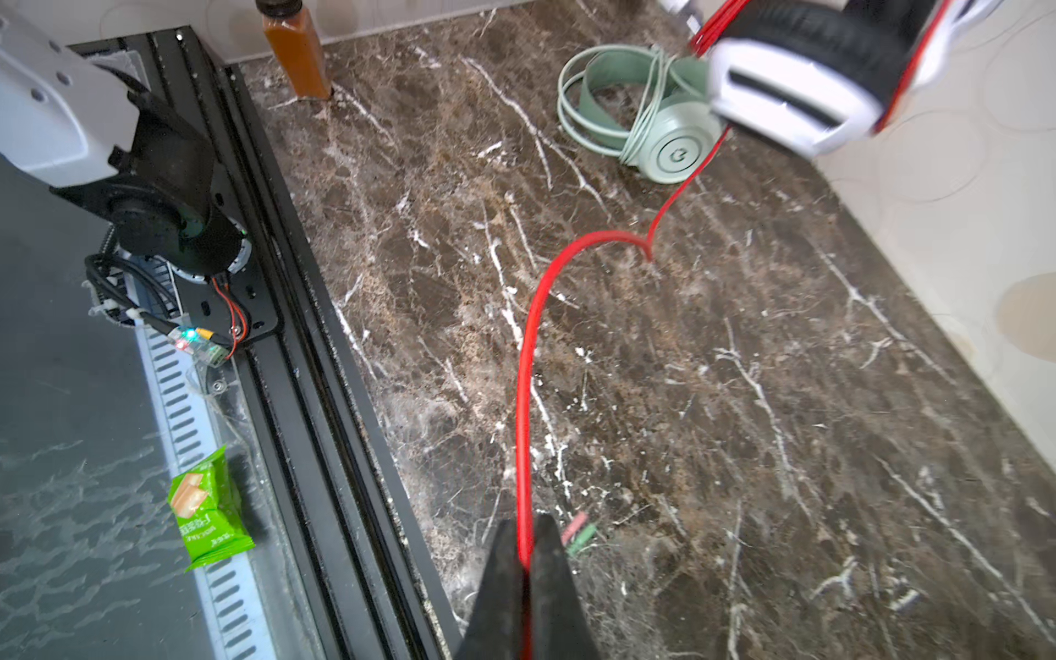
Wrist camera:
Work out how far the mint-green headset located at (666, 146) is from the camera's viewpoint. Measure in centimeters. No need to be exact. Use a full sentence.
The mint-green headset located at (666, 146) sits 45 centimeters from the camera.
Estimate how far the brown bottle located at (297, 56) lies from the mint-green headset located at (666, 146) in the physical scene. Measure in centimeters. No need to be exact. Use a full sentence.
The mint-green headset located at (666, 146) and the brown bottle located at (297, 56) are 43 centimeters apart.
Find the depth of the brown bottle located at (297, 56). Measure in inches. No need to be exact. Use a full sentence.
In camera coordinates, the brown bottle located at (297, 56) has a depth of 16 inches.
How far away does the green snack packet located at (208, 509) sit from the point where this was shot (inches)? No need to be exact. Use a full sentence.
The camera is separated from the green snack packet located at (208, 509) by 11 inches.
